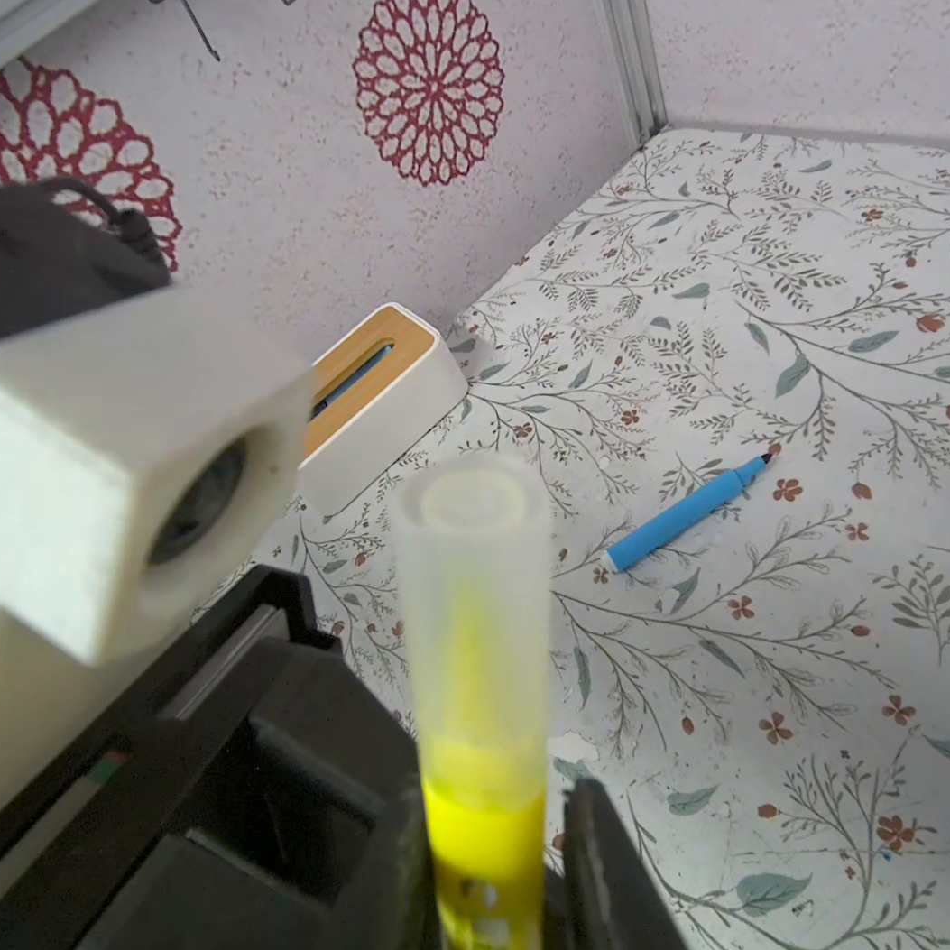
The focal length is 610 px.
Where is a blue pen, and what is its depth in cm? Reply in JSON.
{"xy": [719, 492], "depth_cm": 37.8}
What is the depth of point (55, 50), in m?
0.451
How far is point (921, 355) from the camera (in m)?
0.388
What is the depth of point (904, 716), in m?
0.280
